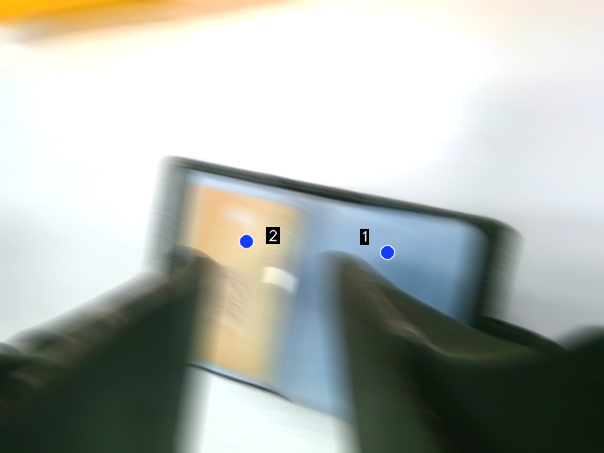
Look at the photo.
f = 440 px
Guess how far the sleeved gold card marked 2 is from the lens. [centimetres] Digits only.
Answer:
21.0
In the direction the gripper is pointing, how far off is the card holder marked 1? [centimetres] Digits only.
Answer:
2.7
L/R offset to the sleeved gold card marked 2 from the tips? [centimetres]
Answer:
1.2 to the left
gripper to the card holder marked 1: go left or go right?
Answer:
right
